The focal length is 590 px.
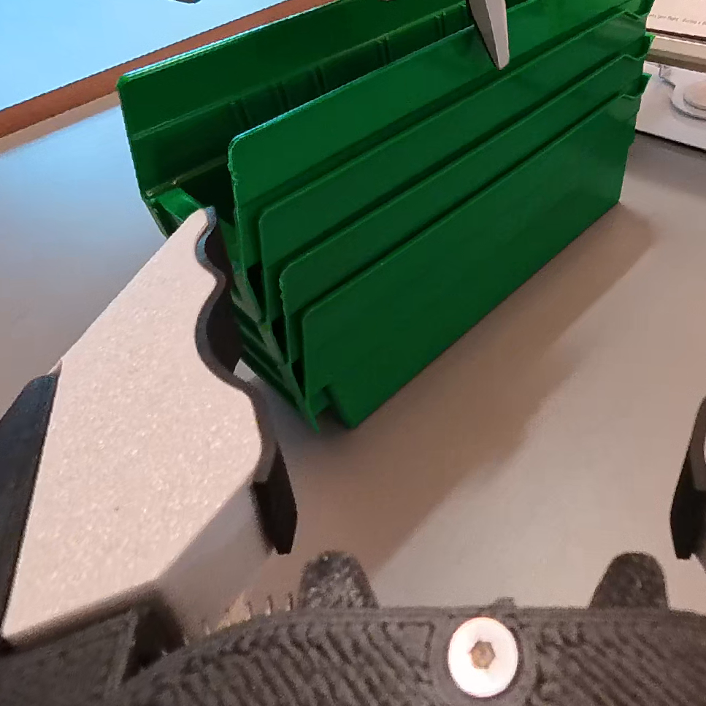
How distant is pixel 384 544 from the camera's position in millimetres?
296

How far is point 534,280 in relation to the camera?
0.38m

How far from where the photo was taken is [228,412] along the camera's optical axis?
3.31 inches

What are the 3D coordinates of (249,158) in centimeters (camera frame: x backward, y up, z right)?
(-20.5, 6.8, -3.4)

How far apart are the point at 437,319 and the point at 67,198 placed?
43.1cm

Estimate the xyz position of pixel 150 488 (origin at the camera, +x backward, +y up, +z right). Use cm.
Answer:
(-7.7, -1.4, -2.1)

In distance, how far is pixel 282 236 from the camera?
0.23m

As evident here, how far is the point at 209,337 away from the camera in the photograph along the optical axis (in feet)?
0.32

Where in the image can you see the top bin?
(313, 77)

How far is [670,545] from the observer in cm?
25.3

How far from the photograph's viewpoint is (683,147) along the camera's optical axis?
1.431ft

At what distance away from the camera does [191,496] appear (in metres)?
0.08
